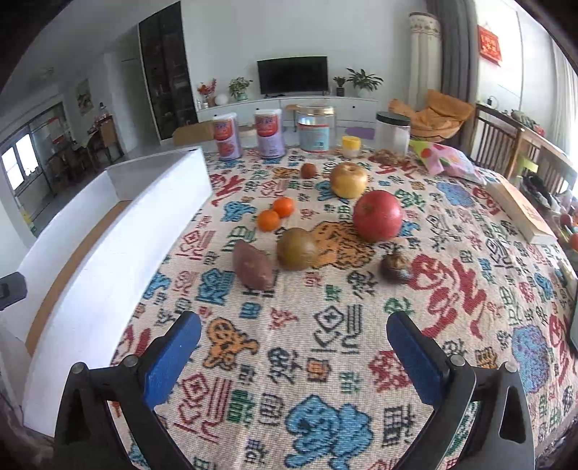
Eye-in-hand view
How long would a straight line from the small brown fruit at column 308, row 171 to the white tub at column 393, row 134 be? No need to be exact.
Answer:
23 cm
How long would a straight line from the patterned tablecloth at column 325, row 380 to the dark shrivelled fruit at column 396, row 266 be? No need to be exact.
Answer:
14 cm
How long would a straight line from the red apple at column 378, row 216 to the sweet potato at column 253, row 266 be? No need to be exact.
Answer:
15 cm
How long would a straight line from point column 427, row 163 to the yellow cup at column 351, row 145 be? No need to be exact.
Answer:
19 cm
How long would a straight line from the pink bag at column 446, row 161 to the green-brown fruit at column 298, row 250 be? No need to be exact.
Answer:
44 cm
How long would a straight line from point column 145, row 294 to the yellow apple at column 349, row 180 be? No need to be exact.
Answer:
35 cm
